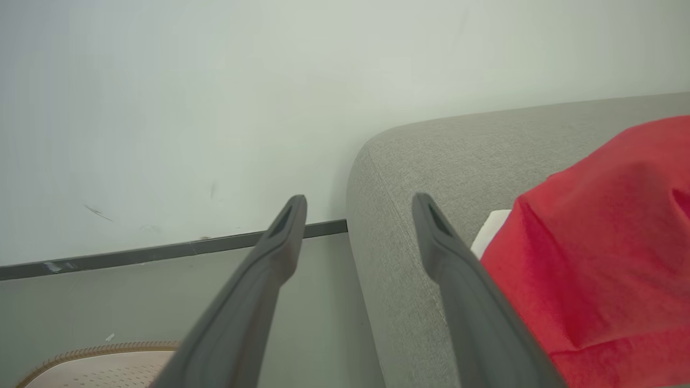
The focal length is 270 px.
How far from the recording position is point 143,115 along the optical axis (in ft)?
1.448

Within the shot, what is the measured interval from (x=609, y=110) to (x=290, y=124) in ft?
1.719

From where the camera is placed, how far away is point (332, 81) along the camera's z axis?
457 mm

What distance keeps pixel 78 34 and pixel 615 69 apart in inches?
37.53

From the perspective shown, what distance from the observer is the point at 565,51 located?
481mm

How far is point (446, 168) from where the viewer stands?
0.994 feet

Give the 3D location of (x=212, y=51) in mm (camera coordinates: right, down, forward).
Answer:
(-207, -217, 401)

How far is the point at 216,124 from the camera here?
18.58 inches

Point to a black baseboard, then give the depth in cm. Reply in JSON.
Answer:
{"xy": [162, 251], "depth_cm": 63.7}

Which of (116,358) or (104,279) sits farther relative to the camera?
(104,279)

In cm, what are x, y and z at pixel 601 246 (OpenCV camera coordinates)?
(12.4, 2.6, 12.5)

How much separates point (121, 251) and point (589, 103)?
1.027 metres

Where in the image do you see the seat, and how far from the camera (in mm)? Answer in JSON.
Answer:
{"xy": [431, 162], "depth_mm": 320}

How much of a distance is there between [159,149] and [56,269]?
0.477m

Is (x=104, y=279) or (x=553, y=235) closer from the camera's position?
(x=553, y=235)

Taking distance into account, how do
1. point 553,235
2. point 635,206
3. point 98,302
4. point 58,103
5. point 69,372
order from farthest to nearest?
point 98,302 → point 58,103 → point 69,372 → point 553,235 → point 635,206

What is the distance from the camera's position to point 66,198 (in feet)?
1.673

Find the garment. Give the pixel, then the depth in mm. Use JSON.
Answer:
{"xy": [609, 242], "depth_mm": 122}

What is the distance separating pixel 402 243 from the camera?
26.6 centimetres

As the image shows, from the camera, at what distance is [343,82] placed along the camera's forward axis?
0.461 m
